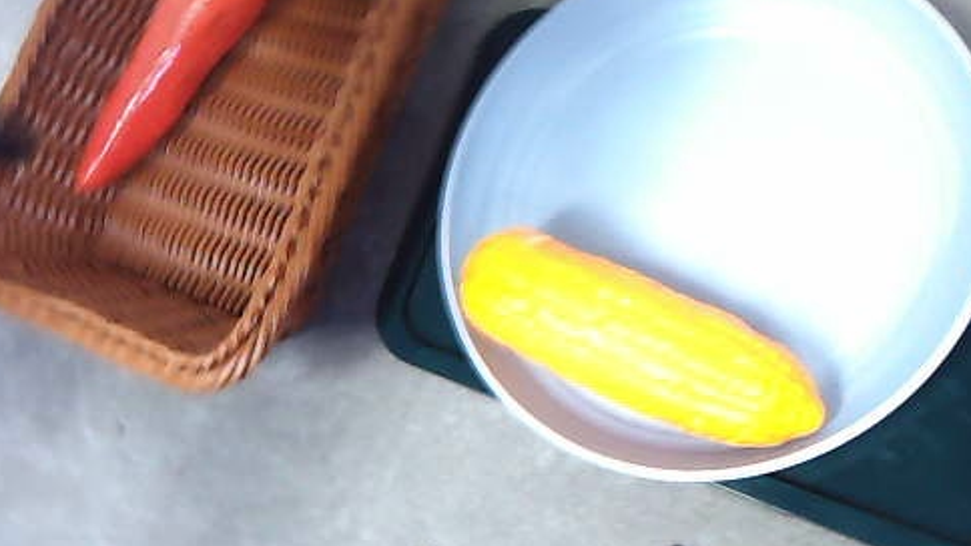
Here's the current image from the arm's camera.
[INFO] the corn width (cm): 4
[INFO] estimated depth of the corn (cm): 30
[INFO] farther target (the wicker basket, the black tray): wicker basket
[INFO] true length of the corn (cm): 13
